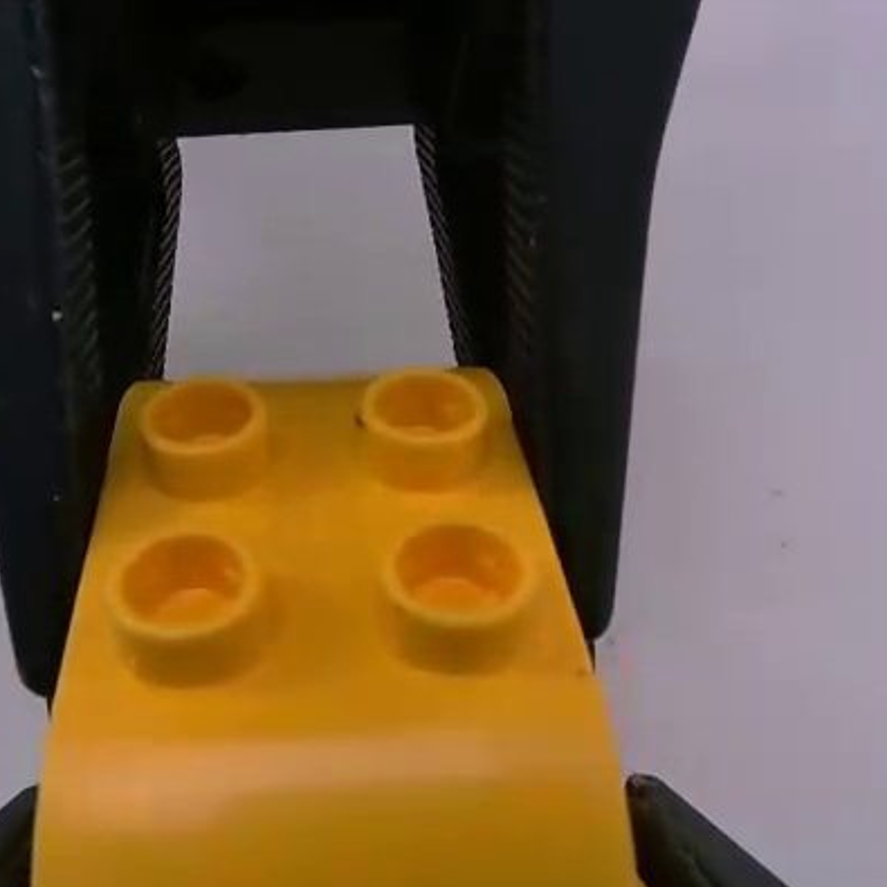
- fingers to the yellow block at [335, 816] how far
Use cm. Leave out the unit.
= 4.8
